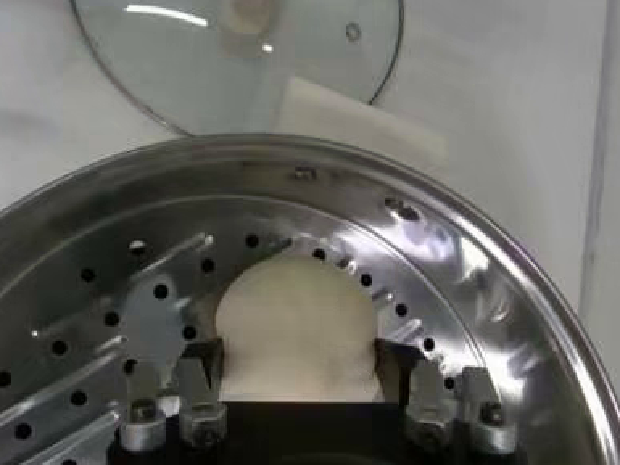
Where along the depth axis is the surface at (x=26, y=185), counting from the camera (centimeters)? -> 36.1 cm.
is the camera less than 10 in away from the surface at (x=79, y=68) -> No.
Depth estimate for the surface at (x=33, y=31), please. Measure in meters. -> 0.379 m.
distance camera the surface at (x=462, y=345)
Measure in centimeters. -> 26.5 cm.
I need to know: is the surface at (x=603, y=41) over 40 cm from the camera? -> Yes.
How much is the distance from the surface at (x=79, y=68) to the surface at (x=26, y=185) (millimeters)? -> 97 mm.
